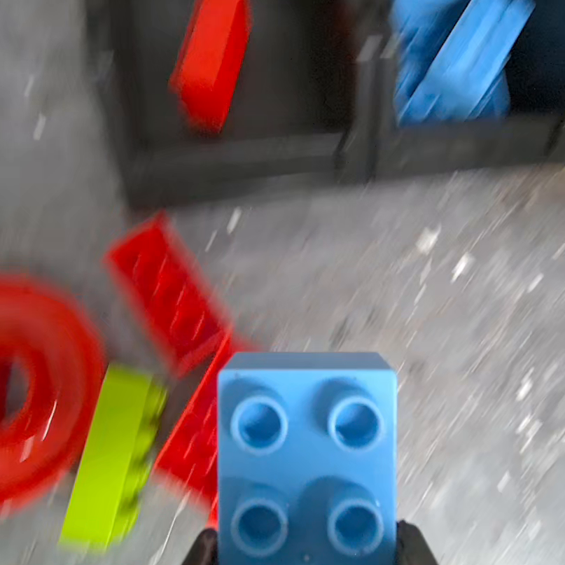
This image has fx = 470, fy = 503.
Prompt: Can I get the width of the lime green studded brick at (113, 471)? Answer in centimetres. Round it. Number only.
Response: 3

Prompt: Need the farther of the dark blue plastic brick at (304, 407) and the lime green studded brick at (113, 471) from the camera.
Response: lime green studded brick

